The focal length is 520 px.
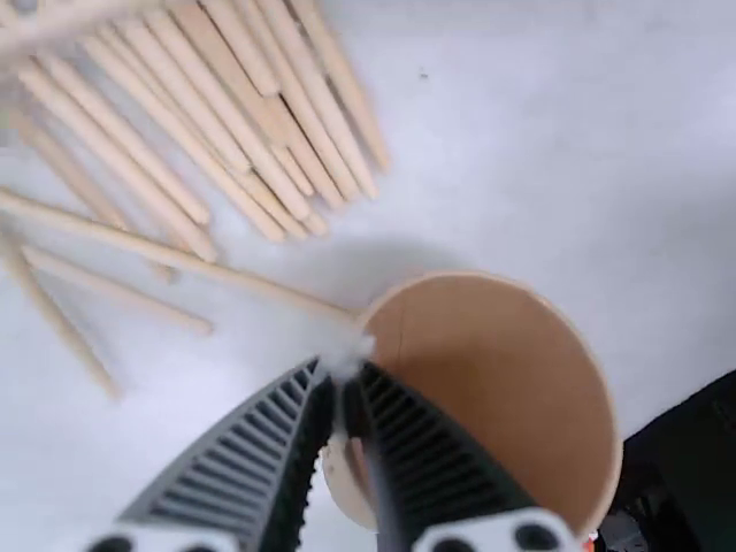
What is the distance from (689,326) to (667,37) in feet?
0.373

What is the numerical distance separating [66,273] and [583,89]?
0.164 metres

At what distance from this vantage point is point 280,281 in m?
0.176

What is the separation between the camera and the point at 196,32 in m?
0.118

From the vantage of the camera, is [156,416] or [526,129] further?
[156,416]

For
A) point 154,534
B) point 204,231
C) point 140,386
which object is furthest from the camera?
point 140,386

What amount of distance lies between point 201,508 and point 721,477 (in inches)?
8.98

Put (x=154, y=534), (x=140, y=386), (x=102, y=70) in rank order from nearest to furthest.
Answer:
1. (x=154, y=534)
2. (x=102, y=70)
3. (x=140, y=386)

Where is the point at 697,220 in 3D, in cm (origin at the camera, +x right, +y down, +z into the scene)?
(10.7, -1.9, 16.9)

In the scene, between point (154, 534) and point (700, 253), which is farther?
point (700, 253)

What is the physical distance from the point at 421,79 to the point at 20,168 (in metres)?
0.114

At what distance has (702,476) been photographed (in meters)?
0.224

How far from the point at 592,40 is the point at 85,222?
14.7 centimetres

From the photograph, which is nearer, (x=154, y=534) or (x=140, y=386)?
(x=154, y=534)

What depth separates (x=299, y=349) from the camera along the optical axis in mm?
196

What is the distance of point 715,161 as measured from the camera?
15.6 cm

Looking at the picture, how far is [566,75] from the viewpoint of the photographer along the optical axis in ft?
0.453

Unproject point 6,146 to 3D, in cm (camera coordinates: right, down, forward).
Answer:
(-9.8, -3.5, 14.1)

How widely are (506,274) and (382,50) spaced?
8.6 centimetres

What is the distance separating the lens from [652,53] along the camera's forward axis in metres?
0.135

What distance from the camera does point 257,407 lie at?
0.107 meters

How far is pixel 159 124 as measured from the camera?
5.45 inches

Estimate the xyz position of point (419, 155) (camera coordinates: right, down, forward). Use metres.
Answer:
(0.015, -0.035, 0.150)
